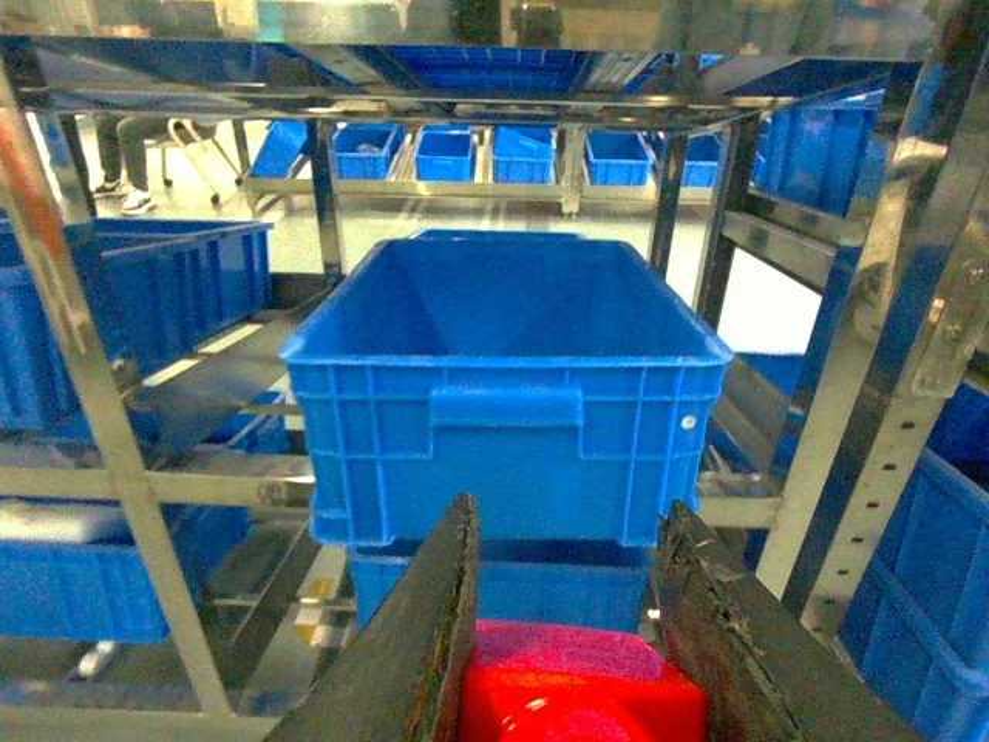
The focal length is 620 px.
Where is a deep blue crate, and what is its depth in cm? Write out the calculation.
Location: (536, 377)
Endpoints: (294, 388), (719, 388)
Size in pixels = 719 - 294 = 425 px
True size ~ 29.8 cm
Depth = focal length * true size / size in pixels = 620 * 29.8 / 425 = 43.5 cm
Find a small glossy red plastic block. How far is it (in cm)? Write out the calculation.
Location: (541, 684)
Endpoints: (464, 681), (689, 681)
Size in pixels = 689 - 464 = 225 px
True size ~ 2.8 cm
Depth = focal length * true size / size in pixels = 620 * 2.8 / 225 = 7.7 cm
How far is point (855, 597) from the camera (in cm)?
79.1
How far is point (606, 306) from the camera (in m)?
0.799
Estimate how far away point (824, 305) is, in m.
0.566
